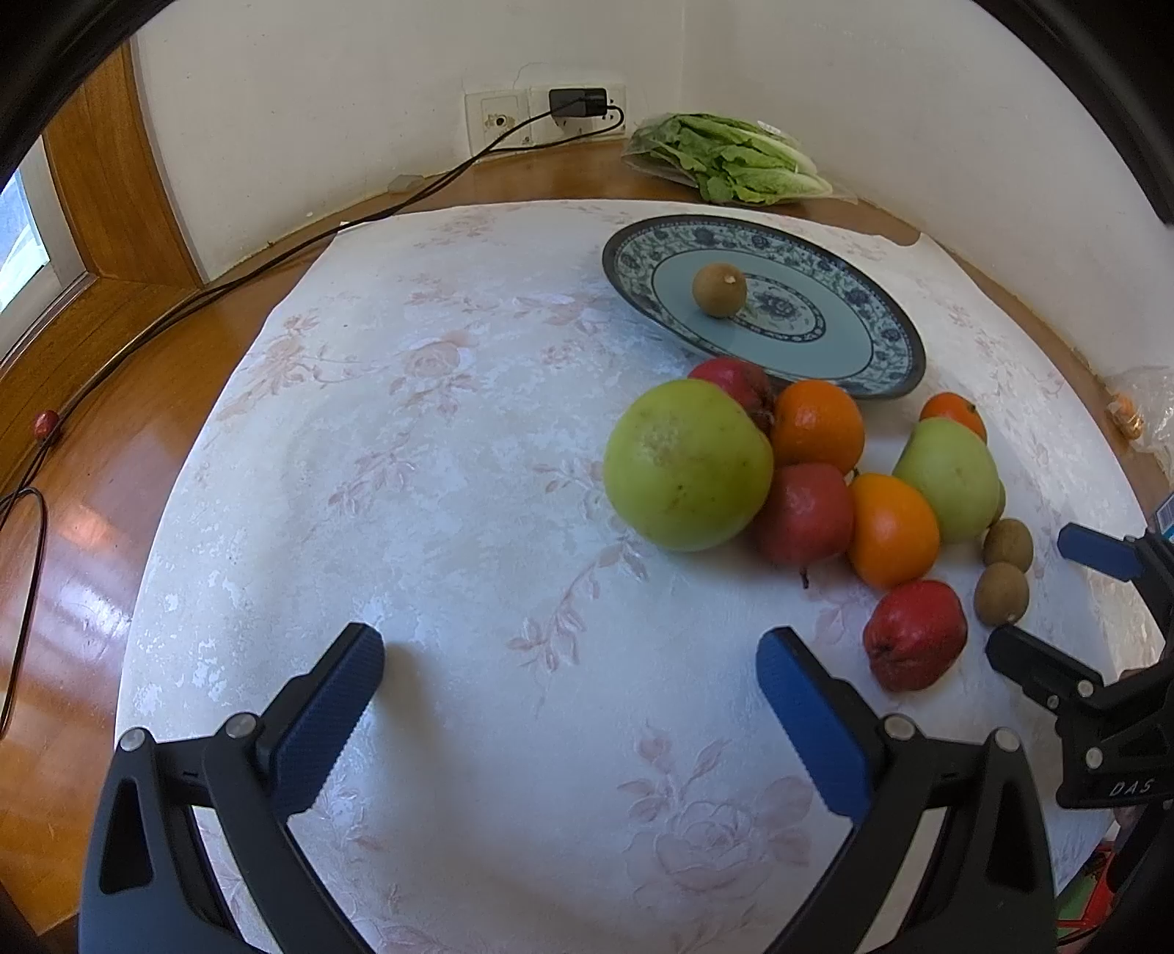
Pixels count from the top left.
Operator: Tell me the width of the big green fruit at (687, 459) in the real world.
A) 1cm
B) 2cm
C) 4cm
D) 3cm
Robot: C
Operator: distance from camera to the big green fruit at (687, 459)?
A) 19cm
B) 34cm
C) 10cm
D) 63cm
Robot: C
Operator: How long would a straight line from the plastic bag at (739, 164) to the blue patterned plate at (817, 316) be?
A) 53cm
B) 115cm
C) 249cm
D) 24cm
Robot: D
Operator: I'm trying to tell which is farther from the camera, the blue patterned plate or the plastic bag at (739, 164).
A) the blue patterned plate
B) the plastic bag
Robot: B
